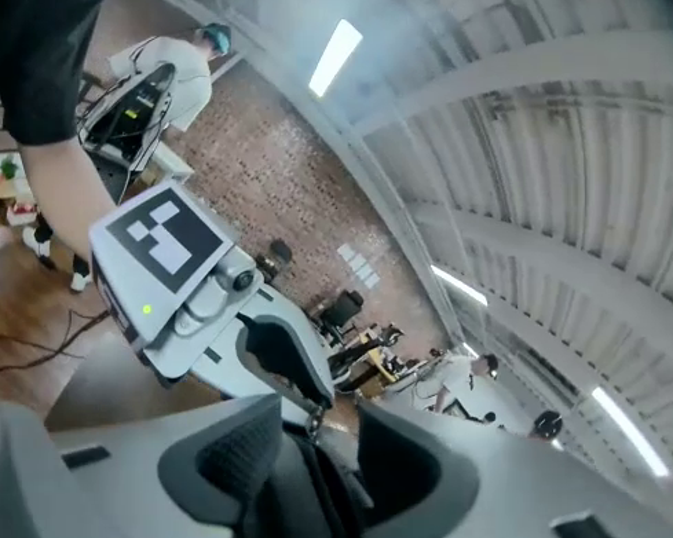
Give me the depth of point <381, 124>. 2.09 m.
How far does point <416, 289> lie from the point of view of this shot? 4.67 m.
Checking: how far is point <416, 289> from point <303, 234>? 2.87 m.
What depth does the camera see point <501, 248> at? 1.99 m.
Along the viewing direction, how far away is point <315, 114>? 2.77 m.
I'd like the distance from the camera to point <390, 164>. 3.21 m.
